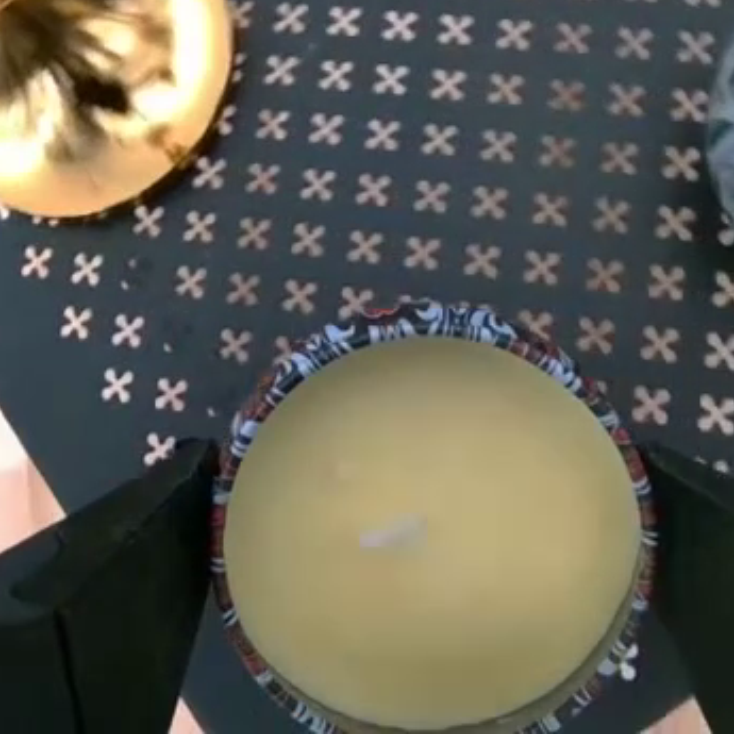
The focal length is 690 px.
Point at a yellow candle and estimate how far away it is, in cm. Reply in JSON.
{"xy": [432, 532], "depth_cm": 9.3}
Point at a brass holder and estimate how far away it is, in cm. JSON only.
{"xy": [64, 160], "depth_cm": 13.5}
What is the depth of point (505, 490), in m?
0.09
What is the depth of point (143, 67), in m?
0.13
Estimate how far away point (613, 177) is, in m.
0.13
